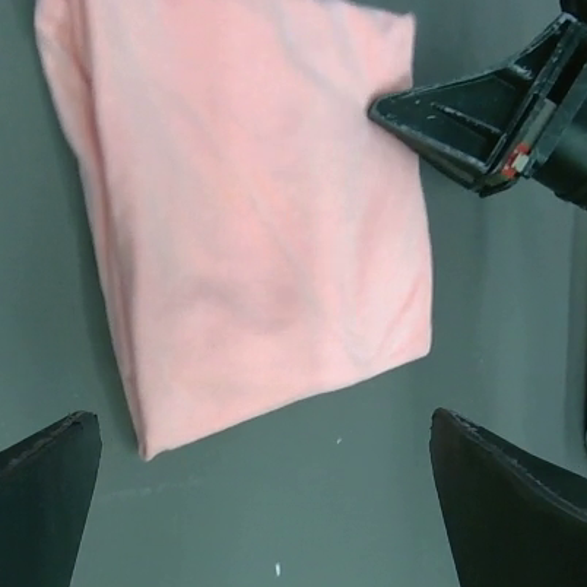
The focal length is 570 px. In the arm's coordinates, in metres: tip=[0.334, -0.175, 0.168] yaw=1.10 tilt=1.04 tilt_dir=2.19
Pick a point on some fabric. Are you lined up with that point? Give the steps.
Fabric: pixel (259, 215)
Spot straight below the gripper: (68, 391)
Gap right in the picture ~ 0.090 m
Gap up in the picture ~ 0.090 m
Picture right, in the arm's axes = (cos(yaw), sin(yaw)) = (cos(1.10), sin(1.10)) = (0.454, 0.891)
Picture up, in the arm's axes = (-sin(yaw), cos(yaw)) = (-0.891, 0.454)
Move = gap right * picture right + gap up * picture up = 0.090 * (0.454, 0.891) + 0.090 * (-0.891, 0.454) = (-0.039, 0.121) m
Goal = tip + move = (0.334, -0.175) + (-0.039, 0.121) = (0.295, -0.054) m
Distance to move = sqrt((-0.039)**2 + 0.121**2) = 0.127 m
Lined up (within 0.02 m)? 0.127 >= 0.02, so no
